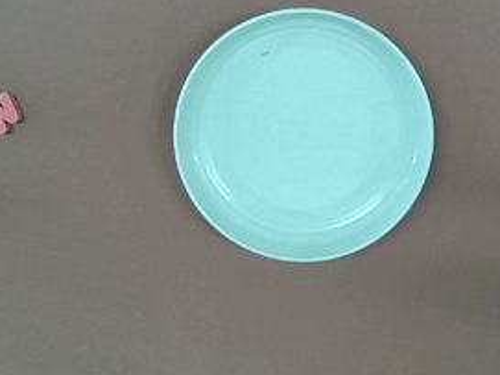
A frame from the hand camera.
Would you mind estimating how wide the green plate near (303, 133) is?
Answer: 7.8 inches.
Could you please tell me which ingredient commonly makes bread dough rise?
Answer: Yeast
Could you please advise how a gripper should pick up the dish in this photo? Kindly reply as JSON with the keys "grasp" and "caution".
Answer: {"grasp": "Pinch the rim from one side, with one finger inside the edge and one outside.", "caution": "Use gentle force and keep it level so that it doesn't slip or tip."}
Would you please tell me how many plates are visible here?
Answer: There is one plate visible.
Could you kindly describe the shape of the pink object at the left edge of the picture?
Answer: It looks like a letter N, partly cut off by the edge of the photo.
